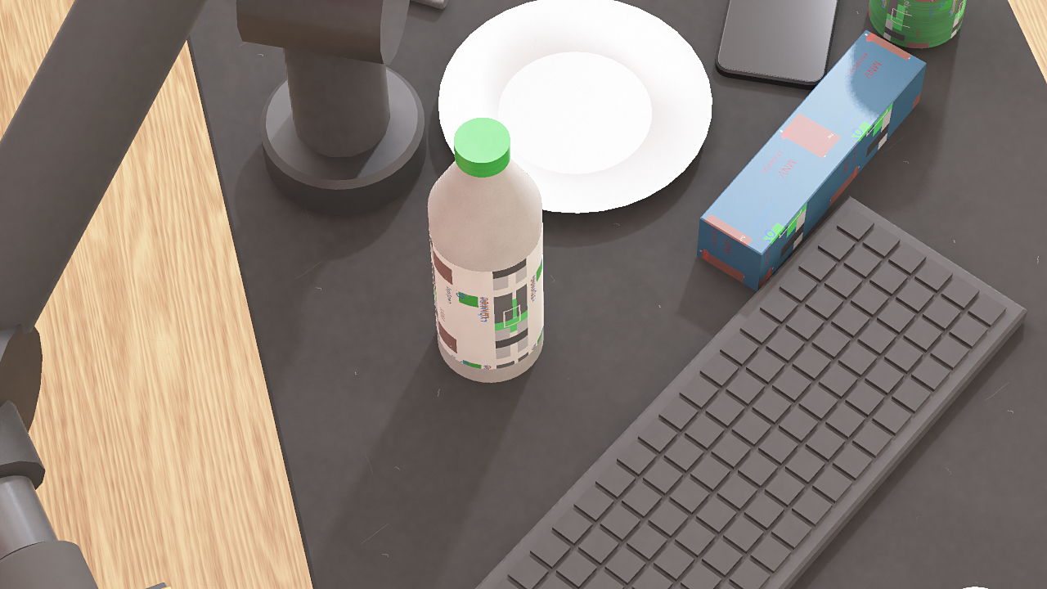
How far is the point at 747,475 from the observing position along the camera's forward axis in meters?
1.413

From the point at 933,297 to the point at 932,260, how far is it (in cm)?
2.4

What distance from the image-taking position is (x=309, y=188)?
1.513m

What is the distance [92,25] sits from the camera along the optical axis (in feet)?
4.146

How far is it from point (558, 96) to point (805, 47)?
0.527 ft

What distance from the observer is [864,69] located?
5.060ft

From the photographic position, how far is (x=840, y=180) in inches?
59.94

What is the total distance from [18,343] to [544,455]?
0.319 m

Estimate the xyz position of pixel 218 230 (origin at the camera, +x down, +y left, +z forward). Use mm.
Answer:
(-62, 293, 2414)

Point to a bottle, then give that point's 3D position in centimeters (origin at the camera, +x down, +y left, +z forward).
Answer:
(487,257), at (-2.0, 2.0, 136.0)

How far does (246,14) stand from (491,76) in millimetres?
222

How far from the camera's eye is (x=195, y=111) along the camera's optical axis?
2494mm

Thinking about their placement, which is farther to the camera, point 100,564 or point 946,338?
point 100,564

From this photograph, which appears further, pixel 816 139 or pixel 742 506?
pixel 816 139

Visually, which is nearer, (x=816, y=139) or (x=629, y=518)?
(x=629, y=518)

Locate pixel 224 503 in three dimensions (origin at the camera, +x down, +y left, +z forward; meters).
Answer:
(0.187, 0.267, 2.250)

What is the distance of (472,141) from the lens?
4.342 feet

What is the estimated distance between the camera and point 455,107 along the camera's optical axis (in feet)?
5.131

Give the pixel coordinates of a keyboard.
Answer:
(776,421)
